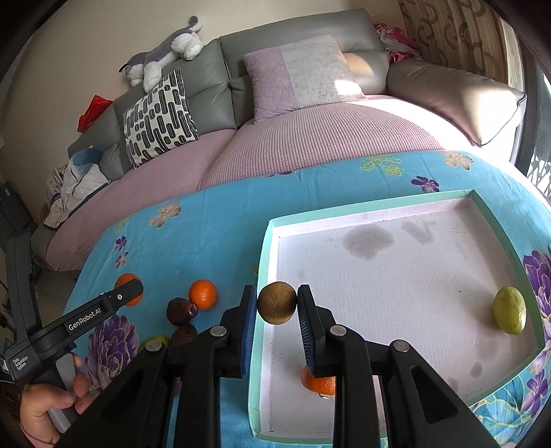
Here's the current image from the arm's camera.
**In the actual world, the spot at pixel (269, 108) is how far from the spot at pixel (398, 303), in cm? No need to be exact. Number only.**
71

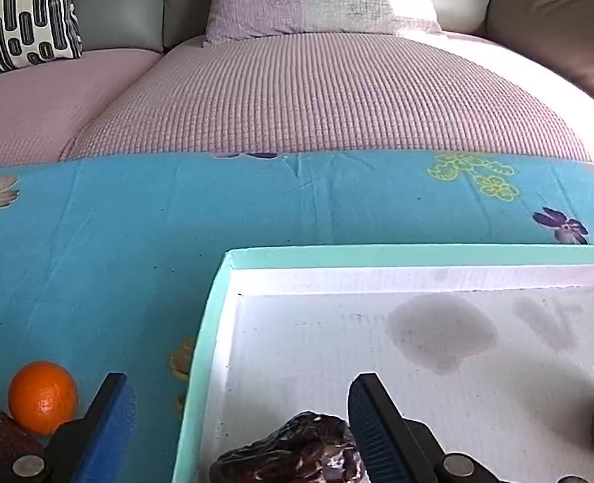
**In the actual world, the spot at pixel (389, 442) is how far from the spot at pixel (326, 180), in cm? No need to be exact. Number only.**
26

